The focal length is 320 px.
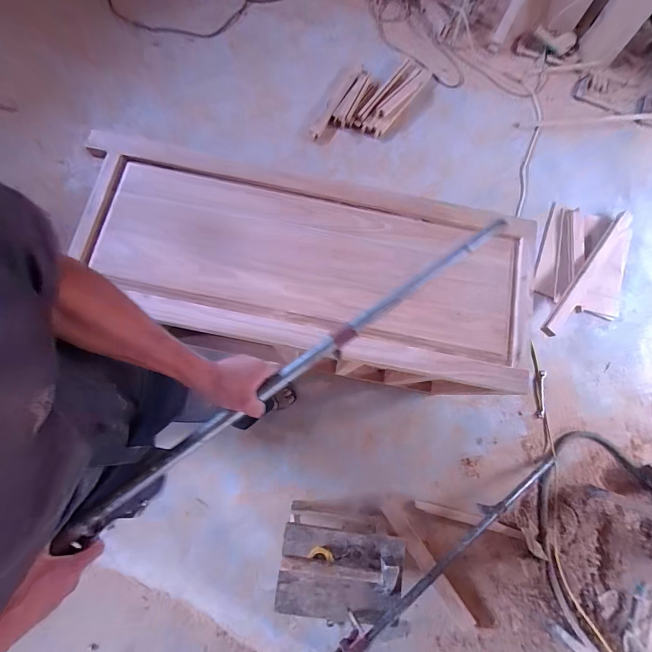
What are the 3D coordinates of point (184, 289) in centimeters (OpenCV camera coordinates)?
(-34.2, -8.8, 77.5)

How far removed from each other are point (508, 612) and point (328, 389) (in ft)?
3.457

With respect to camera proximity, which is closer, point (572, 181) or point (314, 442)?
point (314, 442)

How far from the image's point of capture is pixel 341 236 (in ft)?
2.747

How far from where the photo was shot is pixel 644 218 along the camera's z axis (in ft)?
4.963

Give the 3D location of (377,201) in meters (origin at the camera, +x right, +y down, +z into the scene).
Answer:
(0.138, -0.335, 0.856)

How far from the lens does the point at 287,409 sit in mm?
1315

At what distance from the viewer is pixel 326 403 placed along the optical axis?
1318 millimetres

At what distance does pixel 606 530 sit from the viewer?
3.996 ft

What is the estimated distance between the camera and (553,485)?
4.134 ft

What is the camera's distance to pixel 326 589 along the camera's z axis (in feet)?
2.994

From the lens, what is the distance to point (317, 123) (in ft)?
6.132

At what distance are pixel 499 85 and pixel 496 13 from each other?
358 mm

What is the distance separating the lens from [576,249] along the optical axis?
143.3 centimetres

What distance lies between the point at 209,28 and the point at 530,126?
6.607 feet

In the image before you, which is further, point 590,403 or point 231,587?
point 590,403

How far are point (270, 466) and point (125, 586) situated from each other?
2.031 ft

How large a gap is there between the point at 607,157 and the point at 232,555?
2.393 metres

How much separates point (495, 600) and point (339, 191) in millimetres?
1495

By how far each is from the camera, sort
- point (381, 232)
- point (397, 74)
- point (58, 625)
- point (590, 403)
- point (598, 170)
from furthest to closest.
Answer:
point (397, 74) > point (598, 170) > point (590, 403) > point (58, 625) > point (381, 232)

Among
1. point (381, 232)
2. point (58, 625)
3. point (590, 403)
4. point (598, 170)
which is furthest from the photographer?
point (598, 170)

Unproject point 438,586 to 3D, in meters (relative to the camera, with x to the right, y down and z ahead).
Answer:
(0.422, 0.973, 1.187)

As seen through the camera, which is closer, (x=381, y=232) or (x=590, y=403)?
(x=381, y=232)
